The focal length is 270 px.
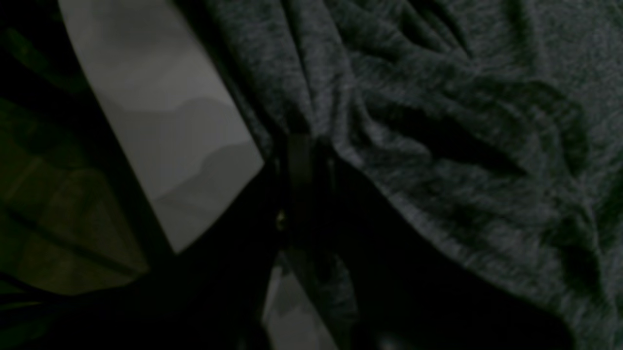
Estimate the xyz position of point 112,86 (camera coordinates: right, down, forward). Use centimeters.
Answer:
(-9.5, -4.2, 12.6)

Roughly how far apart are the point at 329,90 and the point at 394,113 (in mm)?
29

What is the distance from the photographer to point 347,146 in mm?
112

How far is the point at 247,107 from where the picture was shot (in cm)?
12.4

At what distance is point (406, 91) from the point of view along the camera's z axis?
11.1 cm

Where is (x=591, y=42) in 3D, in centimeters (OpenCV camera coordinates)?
(12.9, -6.2, 12.1)

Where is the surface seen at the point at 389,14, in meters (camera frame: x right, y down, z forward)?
(0.034, -0.071, 0.118)

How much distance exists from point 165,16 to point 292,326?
0.512ft

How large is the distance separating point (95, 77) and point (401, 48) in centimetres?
14.3

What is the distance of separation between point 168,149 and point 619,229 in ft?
0.644

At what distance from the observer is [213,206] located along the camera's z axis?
12.2cm

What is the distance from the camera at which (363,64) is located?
11.6 cm

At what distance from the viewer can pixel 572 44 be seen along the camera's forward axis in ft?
0.396

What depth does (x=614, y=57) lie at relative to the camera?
12.0cm

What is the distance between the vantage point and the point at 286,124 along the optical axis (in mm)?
113

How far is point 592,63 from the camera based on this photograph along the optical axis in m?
0.120

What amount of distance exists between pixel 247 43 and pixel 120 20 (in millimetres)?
69
